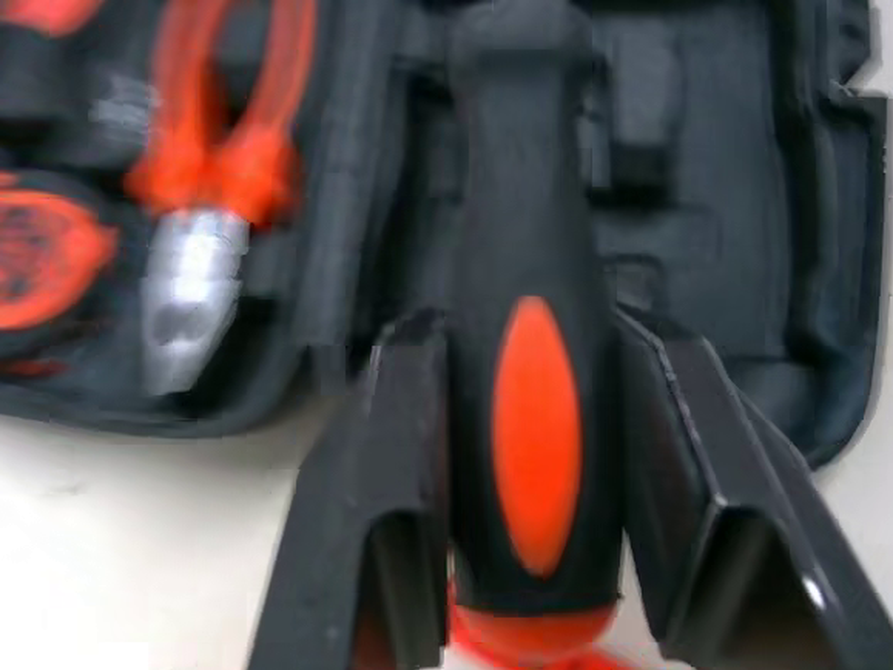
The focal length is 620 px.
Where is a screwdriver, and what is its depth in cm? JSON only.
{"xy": [532, 416], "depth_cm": 7.3}
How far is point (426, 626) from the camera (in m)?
0.06
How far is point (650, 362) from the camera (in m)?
0.07
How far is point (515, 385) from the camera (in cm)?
7.4
